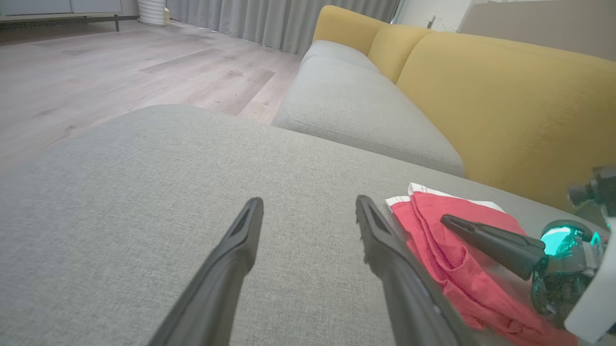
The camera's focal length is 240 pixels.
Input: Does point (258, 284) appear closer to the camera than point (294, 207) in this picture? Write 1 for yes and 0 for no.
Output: 1
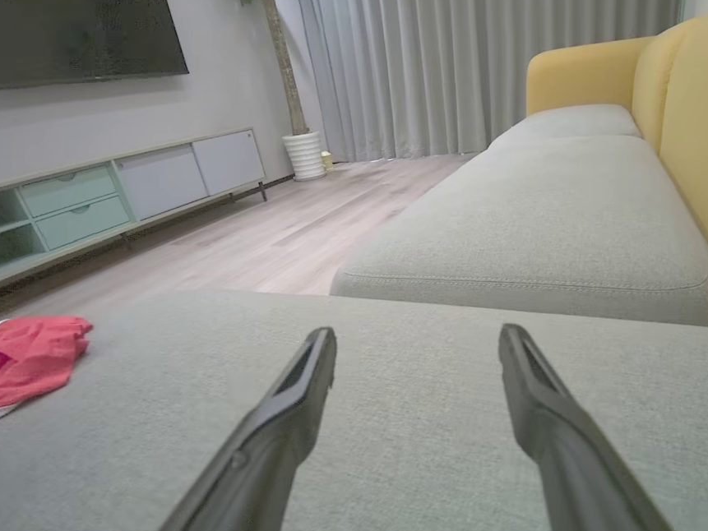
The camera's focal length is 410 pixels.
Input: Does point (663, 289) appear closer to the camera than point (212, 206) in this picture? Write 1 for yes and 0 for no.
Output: 1
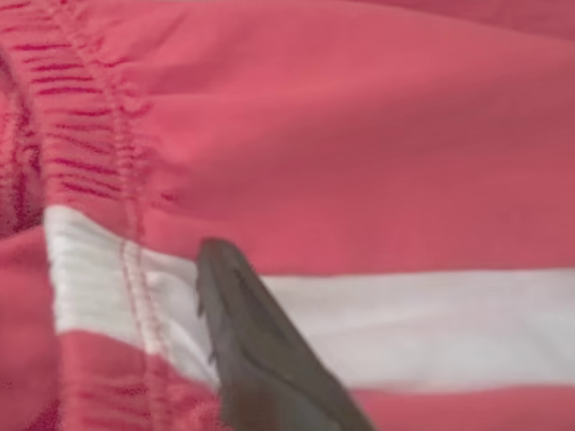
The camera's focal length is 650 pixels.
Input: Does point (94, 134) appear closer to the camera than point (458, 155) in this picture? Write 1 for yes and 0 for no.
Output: 1
